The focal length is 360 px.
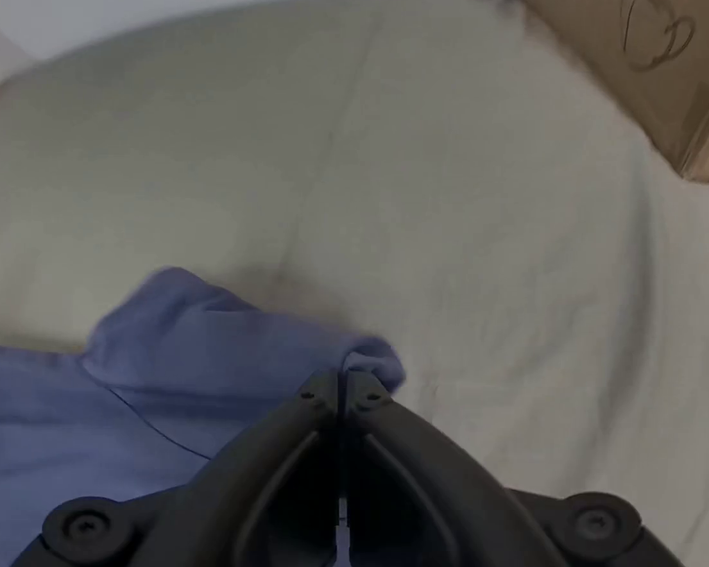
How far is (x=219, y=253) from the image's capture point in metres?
0.257

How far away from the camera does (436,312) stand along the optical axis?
0.228 m

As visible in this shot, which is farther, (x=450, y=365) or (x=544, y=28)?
(x=544, y=28)

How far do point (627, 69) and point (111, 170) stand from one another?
0.633 meters

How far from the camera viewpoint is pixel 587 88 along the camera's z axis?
0.364m

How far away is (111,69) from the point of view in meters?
0.470

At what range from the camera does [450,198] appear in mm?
274

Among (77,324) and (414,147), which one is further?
(414,147)

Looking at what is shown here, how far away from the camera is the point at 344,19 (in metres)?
0.485

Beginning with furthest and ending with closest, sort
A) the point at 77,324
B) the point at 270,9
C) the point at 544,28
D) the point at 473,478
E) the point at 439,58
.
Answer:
the point at 270,9 → the point at 544,28 → the point at 439,58 → the point at 77,324 → the point at 473,478

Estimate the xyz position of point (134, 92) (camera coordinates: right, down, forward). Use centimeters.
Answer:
(-31.3, -25.9, 40.3)

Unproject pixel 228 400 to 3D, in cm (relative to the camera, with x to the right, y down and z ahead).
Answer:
(-6.7, 6.6, 18.8)

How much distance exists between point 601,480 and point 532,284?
5.37 inches

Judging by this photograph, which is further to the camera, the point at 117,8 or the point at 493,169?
the point at 117,8

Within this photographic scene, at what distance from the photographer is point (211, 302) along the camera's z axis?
21.7 centimetres

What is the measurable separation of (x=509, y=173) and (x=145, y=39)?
722 mm

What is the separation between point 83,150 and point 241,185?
24.8cm

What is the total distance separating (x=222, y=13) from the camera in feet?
1.855

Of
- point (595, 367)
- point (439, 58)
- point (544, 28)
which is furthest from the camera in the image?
point (544, 28)

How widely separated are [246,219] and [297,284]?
2.89 inches

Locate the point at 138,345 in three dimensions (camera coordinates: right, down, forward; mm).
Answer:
(-131, 43, 199)

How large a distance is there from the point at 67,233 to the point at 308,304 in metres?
0.251

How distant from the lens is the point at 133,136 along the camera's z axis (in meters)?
0.344
